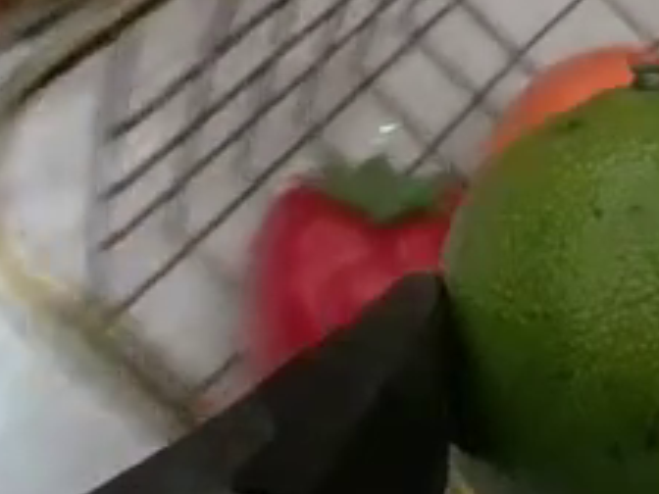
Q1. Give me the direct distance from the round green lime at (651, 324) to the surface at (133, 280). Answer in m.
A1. Approximately 0.193m.

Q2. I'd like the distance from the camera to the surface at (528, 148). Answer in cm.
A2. Approximately 9.5cm.

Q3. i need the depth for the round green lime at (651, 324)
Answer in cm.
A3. I'd estimate 8.2cm.

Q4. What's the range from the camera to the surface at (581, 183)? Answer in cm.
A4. Somewhere near 8.8cm.

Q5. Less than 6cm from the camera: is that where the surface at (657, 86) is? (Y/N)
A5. N

